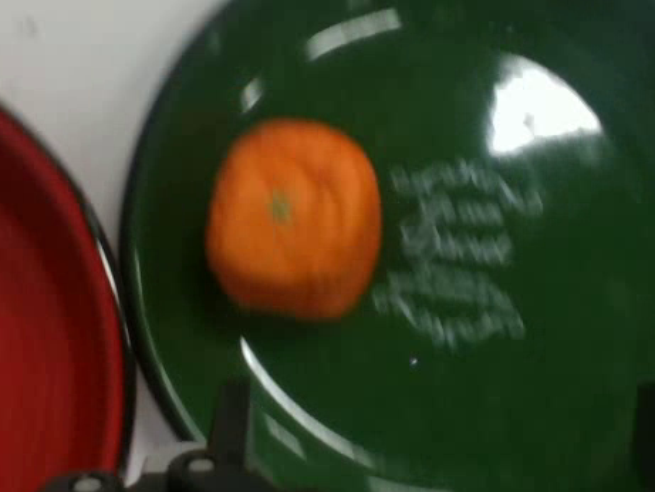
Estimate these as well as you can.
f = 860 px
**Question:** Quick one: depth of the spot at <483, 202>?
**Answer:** 12.5 in

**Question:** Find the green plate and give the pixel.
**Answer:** <608, 361>

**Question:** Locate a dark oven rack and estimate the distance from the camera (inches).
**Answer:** I don't see any dark oven rack in this image.

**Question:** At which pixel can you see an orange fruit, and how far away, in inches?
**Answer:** <296, 219>, 10.5 in

